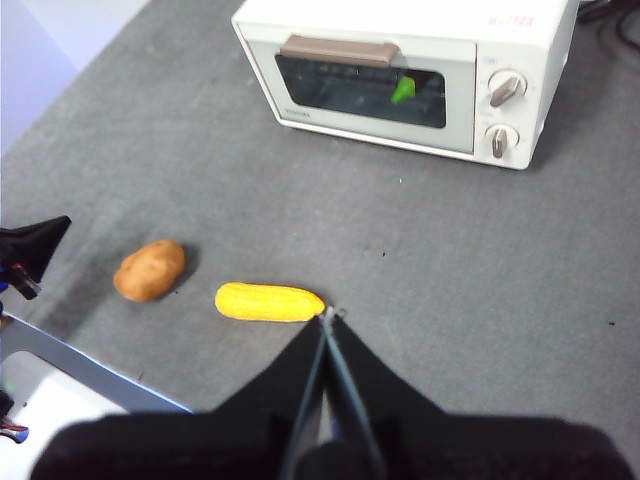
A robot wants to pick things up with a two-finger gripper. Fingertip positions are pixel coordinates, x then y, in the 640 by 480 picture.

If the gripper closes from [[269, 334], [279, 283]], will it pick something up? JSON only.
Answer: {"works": true}

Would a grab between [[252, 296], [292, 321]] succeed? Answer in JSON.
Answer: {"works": false, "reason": "too_narrow"}

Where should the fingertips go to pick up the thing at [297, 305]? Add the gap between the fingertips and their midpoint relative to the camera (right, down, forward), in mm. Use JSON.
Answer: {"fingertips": [[263, 334], [279, 284]], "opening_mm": 65, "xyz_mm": [-68, 85, 545]}

